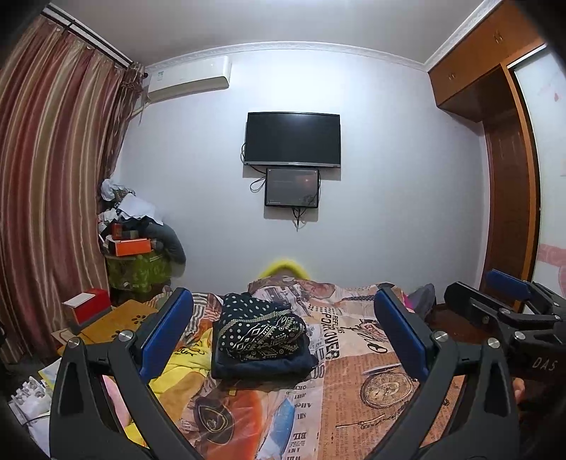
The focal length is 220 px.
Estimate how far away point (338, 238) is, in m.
1.65
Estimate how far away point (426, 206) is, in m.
1.60
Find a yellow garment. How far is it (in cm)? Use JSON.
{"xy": [180, 368], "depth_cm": 42.3}
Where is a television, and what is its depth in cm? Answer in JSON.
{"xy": [294, 139], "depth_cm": 152.8}
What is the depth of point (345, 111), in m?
1.55
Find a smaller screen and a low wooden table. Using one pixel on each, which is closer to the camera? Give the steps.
Smaller screen: at (292, 187), depth ≈ 155.3 cm
Low wooden table: at (117, 320), depth ≈ 63.0 cm
Comparison: 63.0 < 155.3
Closer to the camera: low wooden table
